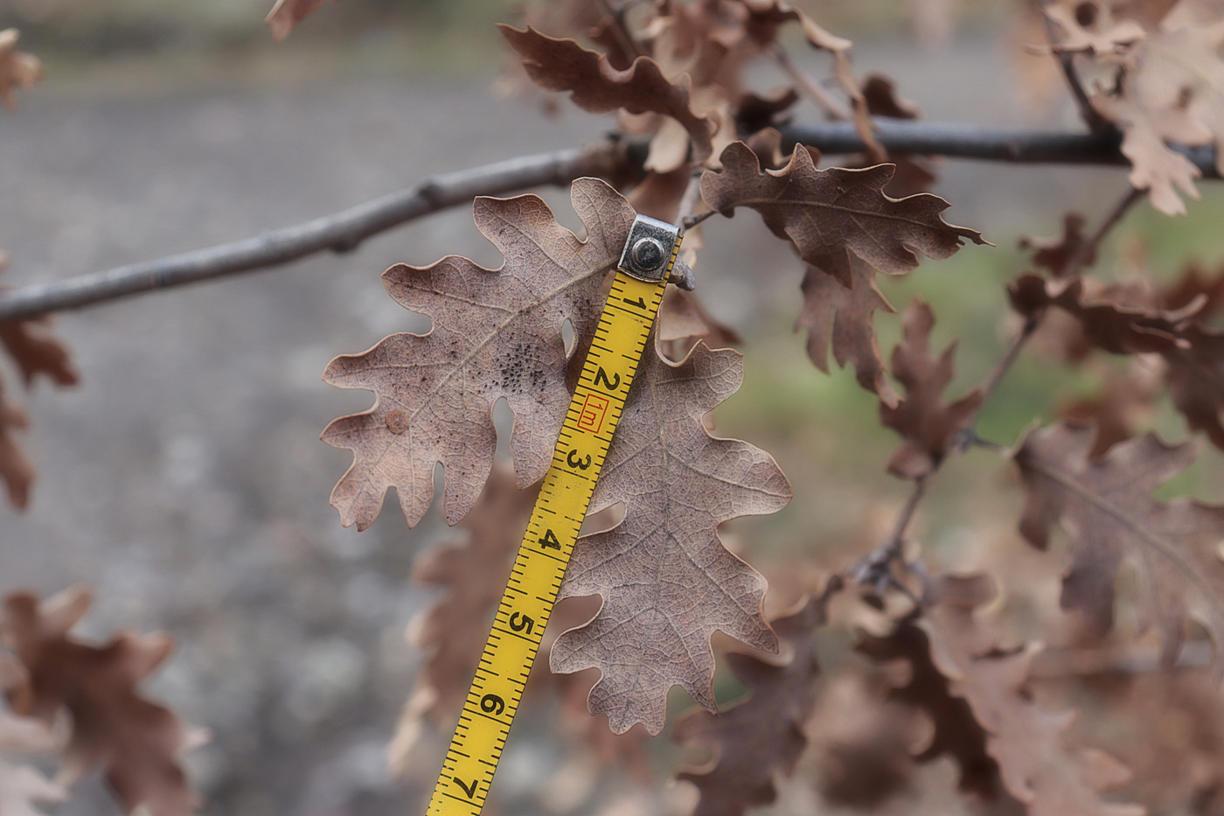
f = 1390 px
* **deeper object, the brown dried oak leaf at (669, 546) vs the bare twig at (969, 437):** the bare twig
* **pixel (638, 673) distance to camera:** 15 centimetres
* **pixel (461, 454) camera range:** 15 centimetres
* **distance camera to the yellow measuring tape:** 16 centimetres
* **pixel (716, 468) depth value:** 16 centimetres
